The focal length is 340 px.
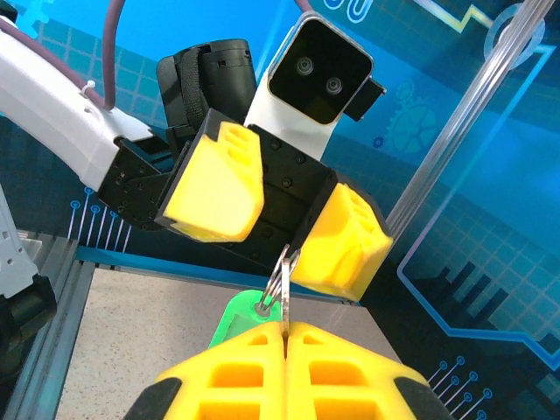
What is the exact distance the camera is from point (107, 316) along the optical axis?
0.588 meters

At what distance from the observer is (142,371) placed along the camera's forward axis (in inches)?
20.83

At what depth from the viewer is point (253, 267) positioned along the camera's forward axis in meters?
0.889

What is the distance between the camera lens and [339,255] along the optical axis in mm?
143

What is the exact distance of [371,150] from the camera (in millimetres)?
811

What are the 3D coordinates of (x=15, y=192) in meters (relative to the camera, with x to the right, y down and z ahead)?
(-0.498, -0.039, 0.635)

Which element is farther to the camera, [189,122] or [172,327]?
[172,327]

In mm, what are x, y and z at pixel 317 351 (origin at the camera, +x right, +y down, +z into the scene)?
(8, 30, 73)

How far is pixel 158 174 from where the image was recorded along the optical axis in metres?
0.264

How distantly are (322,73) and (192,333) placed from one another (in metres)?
0.578

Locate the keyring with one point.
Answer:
[278, 283]

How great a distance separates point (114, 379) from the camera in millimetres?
499

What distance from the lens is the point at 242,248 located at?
0.634ft

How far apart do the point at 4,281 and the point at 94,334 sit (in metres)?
0.221

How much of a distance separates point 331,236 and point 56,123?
24.8 centimetres

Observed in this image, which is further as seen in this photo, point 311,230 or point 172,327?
point 172,327

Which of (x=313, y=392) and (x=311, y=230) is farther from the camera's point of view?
(x=311, y=230)

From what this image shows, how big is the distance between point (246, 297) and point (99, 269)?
664 mm
